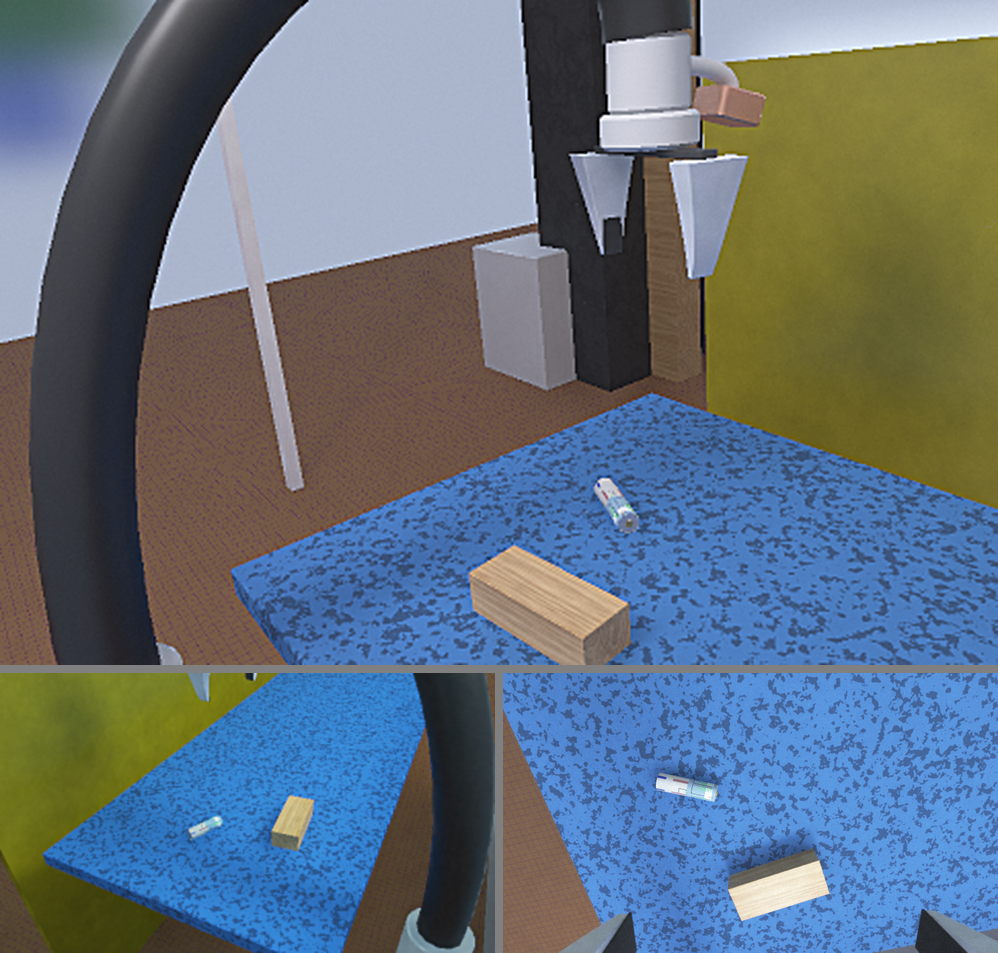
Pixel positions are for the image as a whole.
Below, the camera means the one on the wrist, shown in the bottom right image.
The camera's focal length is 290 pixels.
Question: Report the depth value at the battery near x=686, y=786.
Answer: The depth is 33.4cm.

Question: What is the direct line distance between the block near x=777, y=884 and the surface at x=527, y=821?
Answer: ~112.7cm

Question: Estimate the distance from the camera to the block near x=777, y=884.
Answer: About 35.6cm.

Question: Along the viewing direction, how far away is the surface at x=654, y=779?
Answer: 35.2cm from the camera.

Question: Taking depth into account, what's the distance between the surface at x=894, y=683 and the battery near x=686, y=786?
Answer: Straight line: 26.4cm.

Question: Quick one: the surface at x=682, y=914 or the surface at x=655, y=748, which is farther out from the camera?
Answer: It would be the surface at x=682, y=914.

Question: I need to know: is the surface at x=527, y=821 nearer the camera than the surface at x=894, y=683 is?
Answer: no

